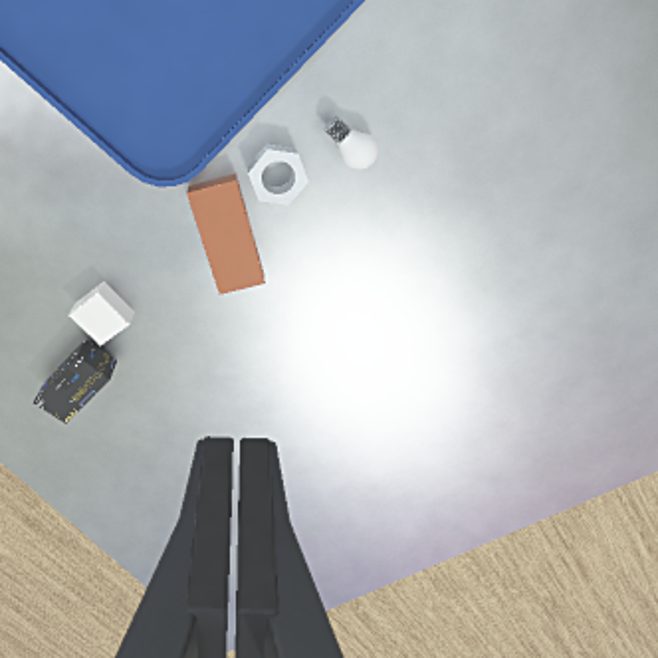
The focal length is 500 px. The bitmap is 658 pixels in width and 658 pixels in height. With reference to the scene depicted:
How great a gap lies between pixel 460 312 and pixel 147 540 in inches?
15.83

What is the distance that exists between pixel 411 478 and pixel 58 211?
1.391 ft

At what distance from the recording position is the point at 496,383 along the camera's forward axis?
509mm

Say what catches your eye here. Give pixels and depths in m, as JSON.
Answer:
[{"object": "bulb", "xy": [353, 143], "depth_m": 0.344}, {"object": "block", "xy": [226, 232], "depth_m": 0.366}, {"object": "nut", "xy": [288, 187], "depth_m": 0.363}, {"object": "box", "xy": [76, 381], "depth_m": 0.404}]

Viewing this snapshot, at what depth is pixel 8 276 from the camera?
0.373 m

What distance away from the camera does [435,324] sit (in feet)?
1.521

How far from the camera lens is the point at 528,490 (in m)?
0.591

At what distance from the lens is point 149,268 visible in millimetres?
391

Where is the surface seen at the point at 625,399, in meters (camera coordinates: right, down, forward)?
(0.268, 0.058, 0.542)

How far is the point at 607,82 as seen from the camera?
37.6 cm

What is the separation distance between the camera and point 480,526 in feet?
2.003

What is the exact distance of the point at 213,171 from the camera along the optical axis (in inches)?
14.10

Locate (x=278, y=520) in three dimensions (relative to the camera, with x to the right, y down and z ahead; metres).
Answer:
(-0.012, 0.041, 0.117)
